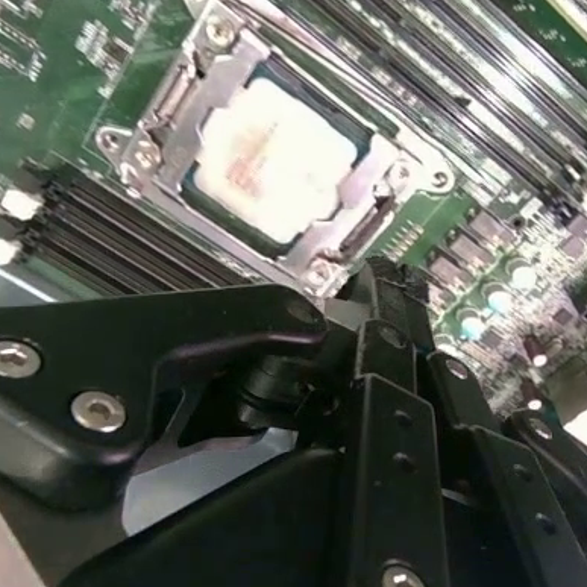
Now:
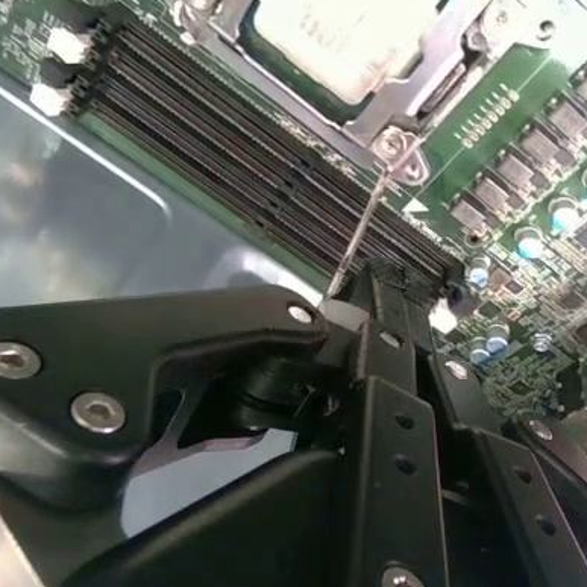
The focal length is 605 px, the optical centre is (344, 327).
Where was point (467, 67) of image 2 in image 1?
[379, 210]
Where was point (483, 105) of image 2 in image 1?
[394, 238]
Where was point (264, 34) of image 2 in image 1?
[203, 188]
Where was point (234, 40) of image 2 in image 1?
[175, 193]
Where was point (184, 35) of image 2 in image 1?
[129, 190]
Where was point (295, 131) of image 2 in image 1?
[231, 265]
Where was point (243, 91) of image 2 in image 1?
[183, 234]
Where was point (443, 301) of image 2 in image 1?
hidden
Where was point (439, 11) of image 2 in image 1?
[353, 169]
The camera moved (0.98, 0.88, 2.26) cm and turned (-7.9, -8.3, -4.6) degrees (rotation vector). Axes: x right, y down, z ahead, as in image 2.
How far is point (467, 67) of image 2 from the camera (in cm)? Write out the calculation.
Match in image 1: (379, 210)
Lens distortion: small
Corrected for the turn = (379, 210) rotated by (7.9, 8.3, 4.6) degrees = (485, 124)
Shift in y = 124 - 67 = 57 px
Pixels from centre = 124 - 327 = -203 px
Depth = (focal length * move down - pixels from centre * move ahead) / shift = (605 * 0.88 - (-203) * 2.26) / 57 = (532.4 - (-458.78)) / 57 = 991.18 / 57 = 17.4 cm
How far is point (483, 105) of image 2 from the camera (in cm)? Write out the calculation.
Match in image 1: (394, 238)
Lens distortion: small
Corrected for the turn = (394, 238) rotated by (7.9, 8.3, 4.6) degrees = (498, 155)
Shift in y = 155 - 105 = 50 px
Pixels from centre = 155 - 327 = -172 px
Depth = (focal length * move down - pixels from centre * move ahead) / shift = (605 * 0.88 - (-172) * 2.26) / 50 = (532.4 - (-388.72)) / 50 = 921.12 / 50 = 18.4 cm
